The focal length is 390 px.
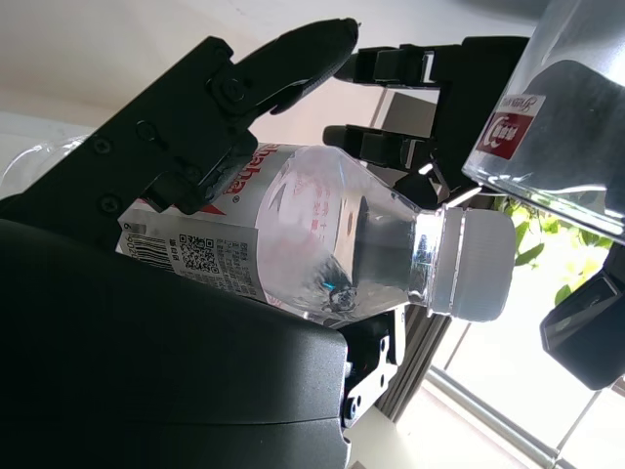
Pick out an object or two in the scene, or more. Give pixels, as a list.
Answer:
- bottle (322, 240)
- white cap (476, 266)

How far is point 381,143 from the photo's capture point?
301 millimetres

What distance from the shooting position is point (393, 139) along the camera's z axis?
0.296 meters
